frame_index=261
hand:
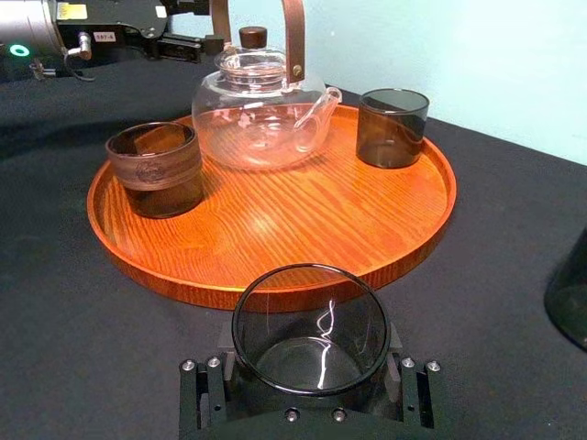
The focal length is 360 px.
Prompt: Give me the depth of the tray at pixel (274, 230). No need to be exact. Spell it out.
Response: Twenty-nine centimetres

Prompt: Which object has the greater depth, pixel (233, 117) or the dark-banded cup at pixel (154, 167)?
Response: Pixel (233, 117)

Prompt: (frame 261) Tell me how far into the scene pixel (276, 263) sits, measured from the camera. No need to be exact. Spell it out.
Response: Twenty-six centimetres

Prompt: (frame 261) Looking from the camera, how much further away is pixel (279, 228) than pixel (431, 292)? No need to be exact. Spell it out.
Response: Five centimetres

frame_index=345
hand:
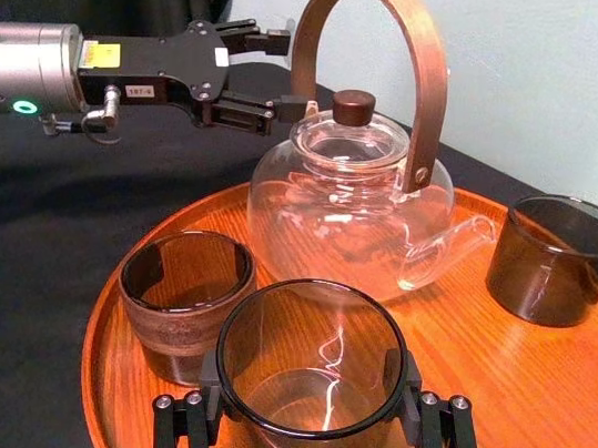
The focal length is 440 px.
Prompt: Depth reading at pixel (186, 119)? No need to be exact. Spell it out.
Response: Fifty-seven centimetres

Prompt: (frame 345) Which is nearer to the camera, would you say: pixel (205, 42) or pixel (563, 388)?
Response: Pixel (563, 388)

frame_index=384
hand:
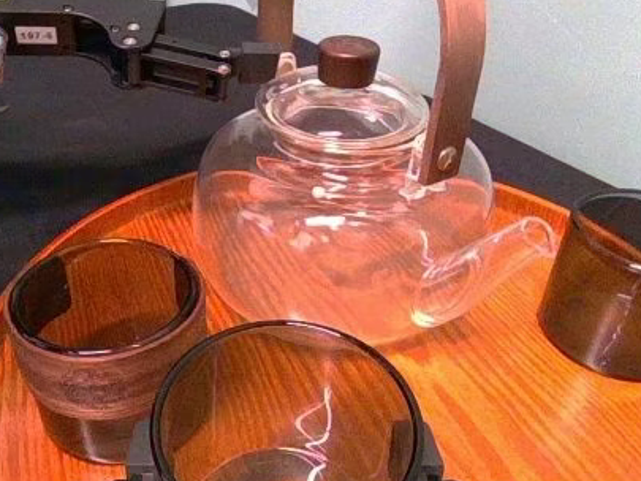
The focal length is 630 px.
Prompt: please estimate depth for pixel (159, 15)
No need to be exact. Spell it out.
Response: Twenty-eight centimetres

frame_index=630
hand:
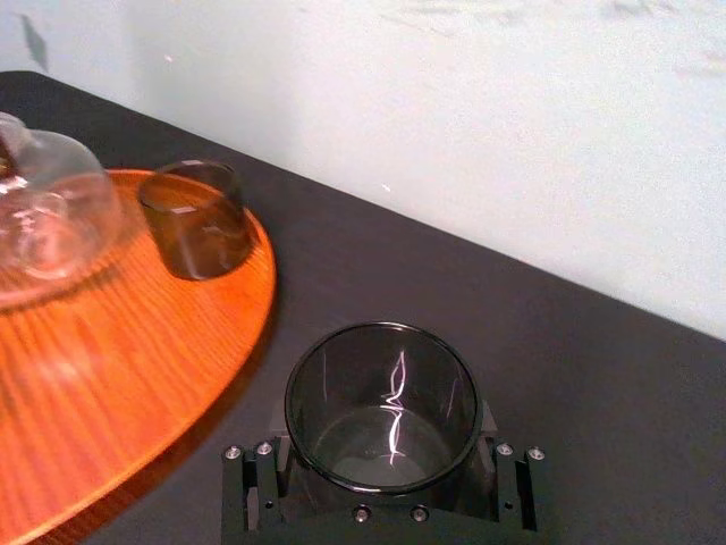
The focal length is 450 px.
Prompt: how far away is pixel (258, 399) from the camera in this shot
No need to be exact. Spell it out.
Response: Twenty-five centimetres

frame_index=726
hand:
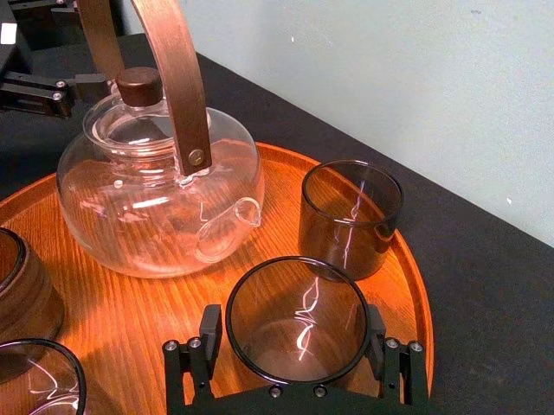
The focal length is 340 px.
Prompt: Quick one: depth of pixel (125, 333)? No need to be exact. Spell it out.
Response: Twenty-one centimetres

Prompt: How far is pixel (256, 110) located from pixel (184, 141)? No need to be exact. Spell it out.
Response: Twenty-nine centimetres

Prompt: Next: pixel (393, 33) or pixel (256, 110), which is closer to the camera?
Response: Pixel (393, 33)

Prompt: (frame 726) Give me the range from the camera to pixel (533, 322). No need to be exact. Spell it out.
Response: Twenty-three centimetres

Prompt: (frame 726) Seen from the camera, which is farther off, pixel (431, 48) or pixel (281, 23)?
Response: Pixel (281, 23)

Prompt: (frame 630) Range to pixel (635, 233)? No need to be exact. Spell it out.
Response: Thirty centimetres

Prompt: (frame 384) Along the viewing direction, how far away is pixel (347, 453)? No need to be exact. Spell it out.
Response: Twenty centimetres

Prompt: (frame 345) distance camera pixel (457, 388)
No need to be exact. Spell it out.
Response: Twenty-four centimetres

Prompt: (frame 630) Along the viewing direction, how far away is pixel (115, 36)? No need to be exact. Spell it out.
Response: Fifty-four centimetres

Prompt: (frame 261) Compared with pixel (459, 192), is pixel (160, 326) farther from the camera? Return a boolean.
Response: False

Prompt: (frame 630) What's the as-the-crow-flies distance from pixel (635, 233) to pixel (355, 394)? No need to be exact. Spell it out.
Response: Twenty-three centimetres

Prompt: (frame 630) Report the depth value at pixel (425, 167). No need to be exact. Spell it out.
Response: Thirty-seven centimetres

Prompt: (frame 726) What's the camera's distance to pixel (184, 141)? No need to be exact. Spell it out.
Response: Eighteen centimetres

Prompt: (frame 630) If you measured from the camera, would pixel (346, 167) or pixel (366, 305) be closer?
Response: Pixel (366, 305)

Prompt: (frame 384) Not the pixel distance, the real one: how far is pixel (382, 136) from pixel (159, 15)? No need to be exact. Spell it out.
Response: Twelve centimetres

